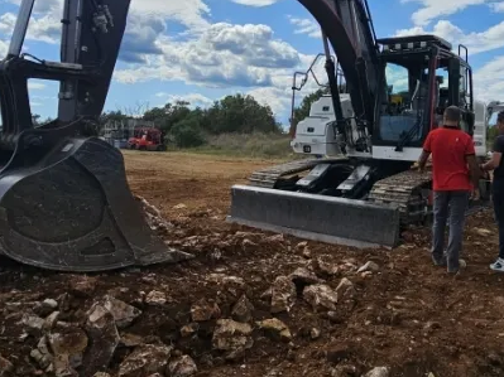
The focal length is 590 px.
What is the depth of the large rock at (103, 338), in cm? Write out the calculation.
Edge pixels: (98, 303), (93, 373)
Real size ~ 40.3 cm
Size in the image = sqrt((98 - 93)**2 + (373 - 303)**2) = 70 px
Distance from the camera = focal length * real size / size in the image = 590 * 40.3 / 70 = 339.7 cm
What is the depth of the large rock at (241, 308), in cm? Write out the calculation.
Edge pixels: (242, 294), (242, 321)
Real size ~ 18.4 cm
Size in the image = 321 - 294 = 27 px
Distance from the camera = focal length * real size / size in the image = 590 * 18.4 / 27 = 402.1 cm
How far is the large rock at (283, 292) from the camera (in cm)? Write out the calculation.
Edge pixels: (283, 275), (283, 312)
Real size ~ 27.4 cm
Size in the image = 312 - 275 = 37 px
Distance from the camera = focal length * real size / size in the image = 590 * 27.4 / 37 = 436.9 cm
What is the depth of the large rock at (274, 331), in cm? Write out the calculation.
Edge pixels: (259, 320), (291, 339)
Real size ~ 23.8 cm
Size in the image = sqrt((291 - 259)**2 + (339 - 320)**2) = 37 px
Distance from the camera = focal length * real size / size in the image = 590 * 23.8 / 37 = 379.5 cm
